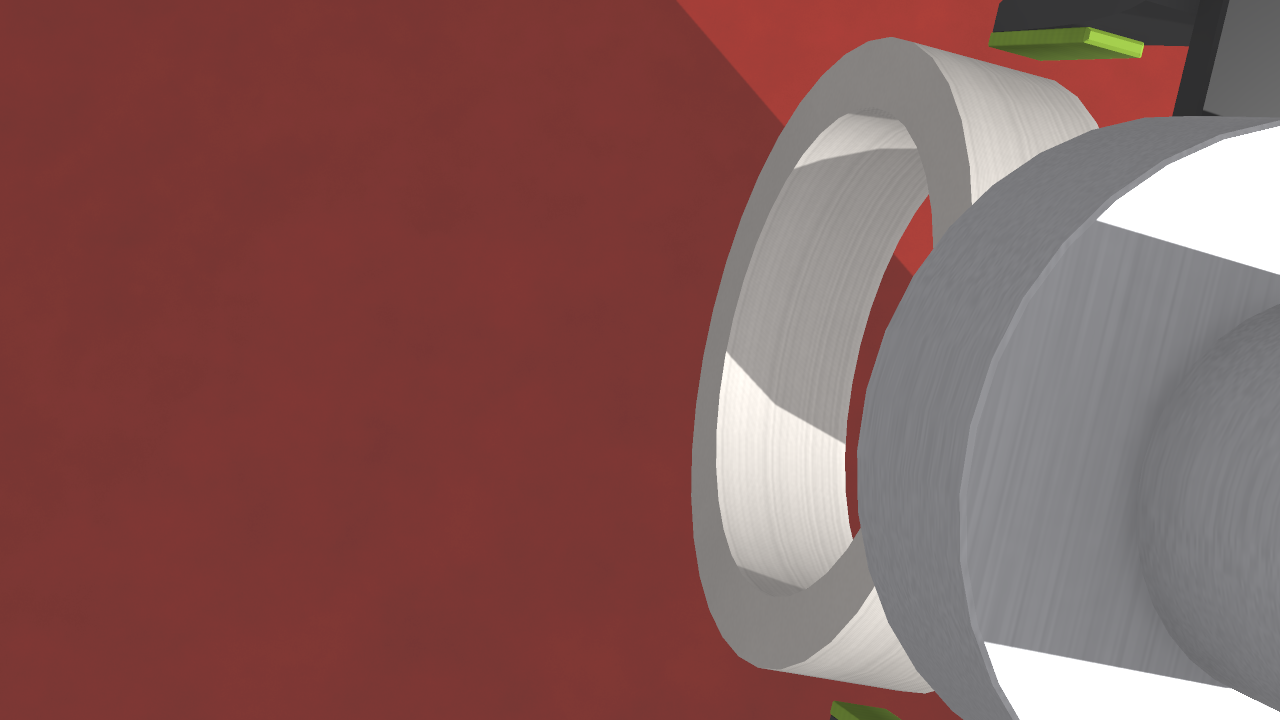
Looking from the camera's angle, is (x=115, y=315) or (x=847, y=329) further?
(x=115, y=315)

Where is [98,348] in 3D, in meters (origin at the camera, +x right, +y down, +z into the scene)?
(-0.314, -0.007, 1.221)

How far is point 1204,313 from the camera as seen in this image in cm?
21.5

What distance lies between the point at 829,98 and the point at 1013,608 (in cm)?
14.1

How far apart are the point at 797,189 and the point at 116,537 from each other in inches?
36.25

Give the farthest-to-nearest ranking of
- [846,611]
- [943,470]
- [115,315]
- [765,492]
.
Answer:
[115,315] → [765,492] → [846,611] → [943,470]

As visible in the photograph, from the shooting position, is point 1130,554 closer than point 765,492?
Yes

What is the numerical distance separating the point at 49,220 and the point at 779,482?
0.96m

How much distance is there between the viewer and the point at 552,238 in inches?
48.61

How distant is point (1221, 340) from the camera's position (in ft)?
0.69

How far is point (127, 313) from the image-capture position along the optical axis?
122.5 cm

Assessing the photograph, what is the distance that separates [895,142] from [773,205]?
0.03 metres

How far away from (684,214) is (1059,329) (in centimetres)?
103.1

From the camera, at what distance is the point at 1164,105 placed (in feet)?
4.11

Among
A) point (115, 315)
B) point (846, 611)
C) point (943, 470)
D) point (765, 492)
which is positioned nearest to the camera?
point (943, 470)

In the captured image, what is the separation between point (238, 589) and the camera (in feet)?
3.92

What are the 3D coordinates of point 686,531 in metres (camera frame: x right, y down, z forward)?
(0.027, 0.098, 1.203)

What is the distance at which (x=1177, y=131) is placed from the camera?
0.729ft

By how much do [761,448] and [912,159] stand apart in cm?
5.5

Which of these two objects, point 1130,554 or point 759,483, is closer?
point 1130,554

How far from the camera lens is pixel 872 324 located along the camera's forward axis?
4.022ft

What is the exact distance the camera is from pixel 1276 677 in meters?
0.20

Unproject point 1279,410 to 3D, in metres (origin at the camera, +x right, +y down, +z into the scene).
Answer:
(0.059, 0.005, 0.195)
